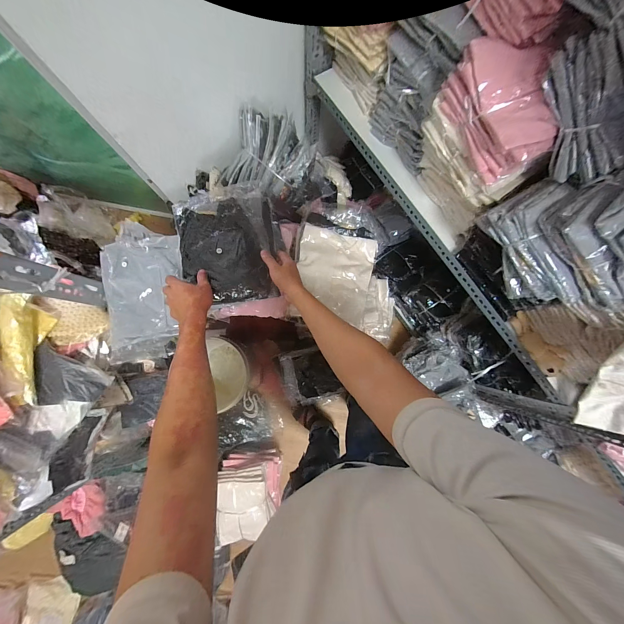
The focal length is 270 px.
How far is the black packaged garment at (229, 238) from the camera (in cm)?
64.0
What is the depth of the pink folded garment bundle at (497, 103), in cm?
49.8
